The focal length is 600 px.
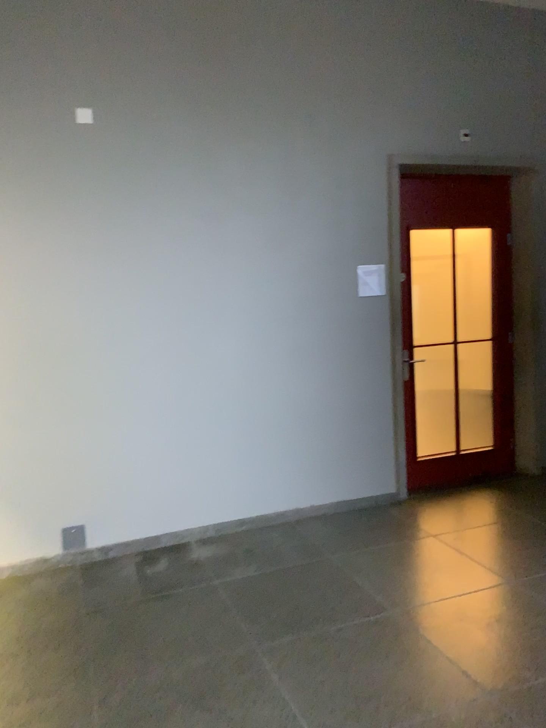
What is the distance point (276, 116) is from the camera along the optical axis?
390cm

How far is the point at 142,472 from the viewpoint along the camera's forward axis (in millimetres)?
3758

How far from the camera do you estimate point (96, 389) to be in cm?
363

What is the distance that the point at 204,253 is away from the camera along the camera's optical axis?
380 cm

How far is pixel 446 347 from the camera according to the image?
185 inches

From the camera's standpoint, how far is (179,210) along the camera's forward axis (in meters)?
3.73

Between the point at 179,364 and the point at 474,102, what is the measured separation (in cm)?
288

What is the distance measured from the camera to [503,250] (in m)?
4.71

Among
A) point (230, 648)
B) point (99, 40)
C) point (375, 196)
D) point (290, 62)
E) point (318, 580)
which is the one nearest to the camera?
point (230, 648)

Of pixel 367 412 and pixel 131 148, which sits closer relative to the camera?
pixel 131 148

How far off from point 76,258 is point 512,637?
2.97 metres

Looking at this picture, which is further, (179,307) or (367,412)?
(367,412)

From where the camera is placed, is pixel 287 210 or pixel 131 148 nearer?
pixel 131 148

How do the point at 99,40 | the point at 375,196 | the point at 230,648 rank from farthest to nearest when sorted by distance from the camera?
the point at 375,196 → the point at 99,40 → the point at 230,648

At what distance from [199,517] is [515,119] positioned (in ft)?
12.1

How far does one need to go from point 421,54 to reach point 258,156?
1.45m

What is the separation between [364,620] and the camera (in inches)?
109

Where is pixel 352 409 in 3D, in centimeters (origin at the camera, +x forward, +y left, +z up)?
(425, -57, -38)

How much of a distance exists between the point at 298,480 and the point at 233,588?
1132 mm

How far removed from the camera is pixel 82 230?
3.53 metres

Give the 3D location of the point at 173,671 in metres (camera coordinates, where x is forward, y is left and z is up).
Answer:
(2.46, 0.40, -1.29)

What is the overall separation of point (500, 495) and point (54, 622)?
3.09m

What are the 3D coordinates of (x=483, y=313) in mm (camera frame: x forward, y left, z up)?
(4770, -1680, 343)
